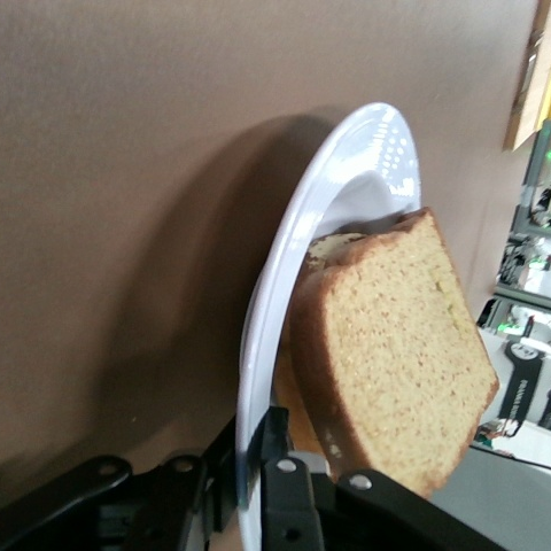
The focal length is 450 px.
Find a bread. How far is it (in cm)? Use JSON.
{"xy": [394, 372], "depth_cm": 18.4}
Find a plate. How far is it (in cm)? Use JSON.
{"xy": [381, 192], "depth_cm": 21.6}
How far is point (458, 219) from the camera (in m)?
0.564
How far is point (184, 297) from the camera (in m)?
0.159
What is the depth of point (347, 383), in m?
0.162
